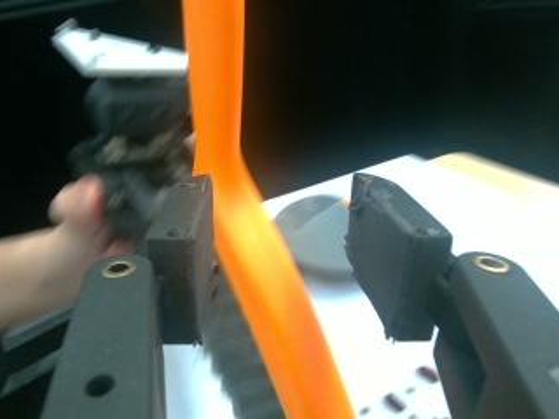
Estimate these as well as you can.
the spot at pixel x=449, y=77 → the spot at pixel x=48, y=133 length (feet):
4
nearest to cam (the spot at pixel x=460, y=243|the spot at pixel x=48, y=133):
spot at pixel x=460, y=243
3D distance between the spot at pixel x=505, y=215 and the spot at pixel x=472, y=35 (feet):
4
